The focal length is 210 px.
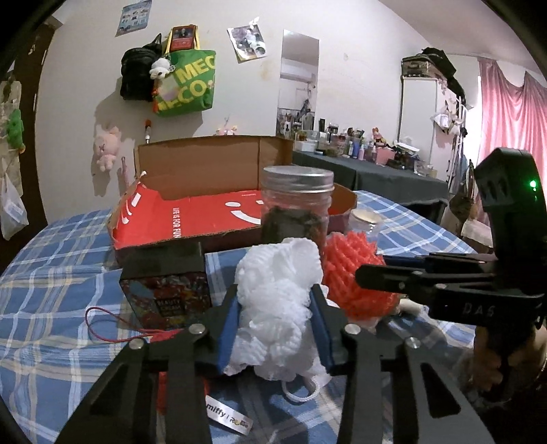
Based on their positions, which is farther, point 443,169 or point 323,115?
point 443,169

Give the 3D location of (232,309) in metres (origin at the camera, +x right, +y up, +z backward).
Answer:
(-0.020, -0.036, -0.098)

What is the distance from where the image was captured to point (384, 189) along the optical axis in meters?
0.933

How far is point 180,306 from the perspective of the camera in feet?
0.480

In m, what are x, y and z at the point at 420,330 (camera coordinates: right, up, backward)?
(0.151, -0.097, -0.162)

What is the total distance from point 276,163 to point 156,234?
0.338 m

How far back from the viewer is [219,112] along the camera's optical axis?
1083 millimetres

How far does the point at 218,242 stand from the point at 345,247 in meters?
0.146

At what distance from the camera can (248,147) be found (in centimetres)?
45.9

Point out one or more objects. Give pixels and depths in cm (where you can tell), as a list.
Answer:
- white mesh bath puff [279,307]
- dark patterned carton [166,289]: 13.4 cm

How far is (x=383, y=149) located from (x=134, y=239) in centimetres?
164.3

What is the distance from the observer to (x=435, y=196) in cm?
121.4

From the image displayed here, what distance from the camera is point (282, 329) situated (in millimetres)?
98

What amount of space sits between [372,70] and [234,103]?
1.290m

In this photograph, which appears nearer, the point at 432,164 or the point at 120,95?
the point at 120,95

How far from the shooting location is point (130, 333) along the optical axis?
0.142 m

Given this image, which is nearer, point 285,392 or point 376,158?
point 285,392

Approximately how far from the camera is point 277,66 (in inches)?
40.99
